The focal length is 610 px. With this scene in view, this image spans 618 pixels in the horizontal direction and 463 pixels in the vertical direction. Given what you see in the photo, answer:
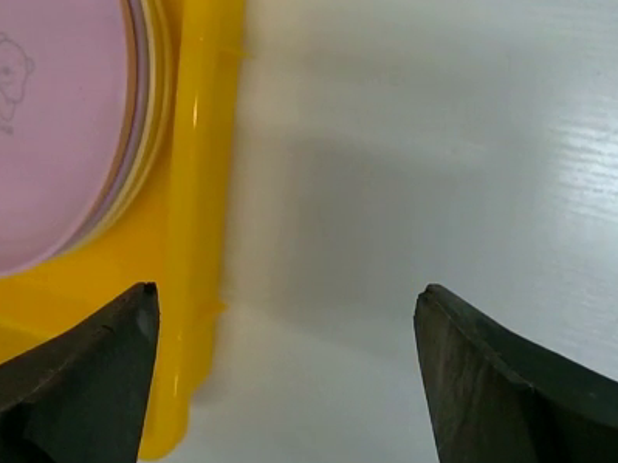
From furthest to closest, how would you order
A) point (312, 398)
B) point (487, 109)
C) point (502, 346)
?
point (312, 398), point (487, 109), point (502, 346)

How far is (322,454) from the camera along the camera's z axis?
31.2 centimetres

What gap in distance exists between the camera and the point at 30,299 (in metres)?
0.354

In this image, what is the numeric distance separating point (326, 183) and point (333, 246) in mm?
31

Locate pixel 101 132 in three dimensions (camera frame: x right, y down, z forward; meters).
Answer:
(-0.097, -0.046, 0.280)

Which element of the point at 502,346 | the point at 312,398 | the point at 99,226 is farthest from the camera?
the point at 312,398

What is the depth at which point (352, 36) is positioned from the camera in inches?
10.84

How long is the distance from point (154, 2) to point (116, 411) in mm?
204

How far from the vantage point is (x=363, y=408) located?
30.2cm

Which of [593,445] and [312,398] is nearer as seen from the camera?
[593,445]

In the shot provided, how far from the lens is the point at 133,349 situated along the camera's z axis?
12.4 centimetres

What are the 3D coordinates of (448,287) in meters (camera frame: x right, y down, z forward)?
(0.063, 0.025, 0.279)

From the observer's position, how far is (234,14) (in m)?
0.265

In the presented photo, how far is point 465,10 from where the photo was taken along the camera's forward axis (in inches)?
10.16

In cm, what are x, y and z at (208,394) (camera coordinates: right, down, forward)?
(-5.4, 8.7, 32.9)

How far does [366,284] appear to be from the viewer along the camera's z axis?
0.291 meters

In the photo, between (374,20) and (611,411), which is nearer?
(611,411)

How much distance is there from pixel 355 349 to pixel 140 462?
150mm

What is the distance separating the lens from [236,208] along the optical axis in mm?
306

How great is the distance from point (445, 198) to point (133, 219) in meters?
0.162

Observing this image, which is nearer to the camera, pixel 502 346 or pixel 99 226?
pixel 502 346

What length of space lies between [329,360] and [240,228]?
0.079 metres

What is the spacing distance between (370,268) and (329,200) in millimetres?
38
